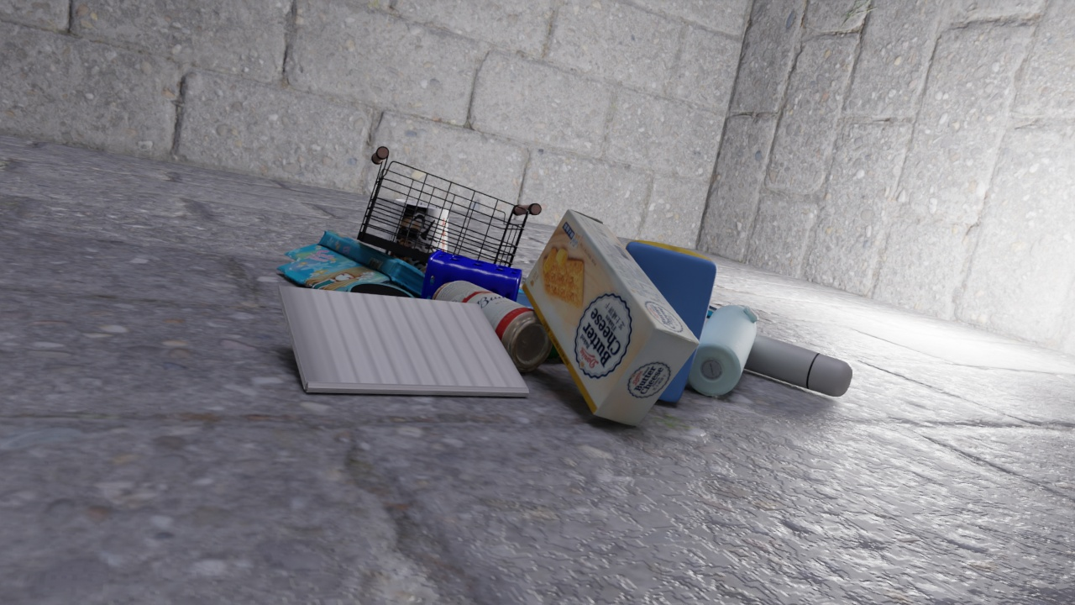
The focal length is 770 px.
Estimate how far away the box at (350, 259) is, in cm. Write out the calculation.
Opposite edges: (279, 266), (423, 279)
Actual size ≈ 20.4 cm
Size in pixels = √((423 − 279)² + (279 − 266)²) = 145 px
Depth = focal length × actual size ÷ size in pixels = 770 × 20.4 ÷ 145 = 108.3 cm
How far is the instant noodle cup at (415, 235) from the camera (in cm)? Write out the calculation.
Opposite edges: (417, 203), (417, 268)
Actual size ≈ 10.5 cm
Size in pixels = 268 − 203 = 65 px
Depth = focal length × actual size ÷ size in pixels = 770 × 10.5 ÷ 65 = 124.4 cm
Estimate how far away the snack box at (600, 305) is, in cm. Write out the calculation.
Opposite edges: (544, 247), (661, 394)
Actual size ≈ 18.2 cm
Size in pixels = √((661 − 544)² + (394 − 247)²) = 188 px
Depth = focal length × actual size ÷ size in pixels = 770 × 18.2 ÷ 188 = 74.5 cm
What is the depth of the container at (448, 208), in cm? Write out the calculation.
Opposite edges: (374, 152), (540, 214)
Actual size ≈ 25.5 cm
Size in pixels = √((540 − 374)² + (214 − 152)²) = 177 px
Depth = focal length × actual size ÷ size in pixels = 770 × 25.5 ÷ 177 = 110.9 cm
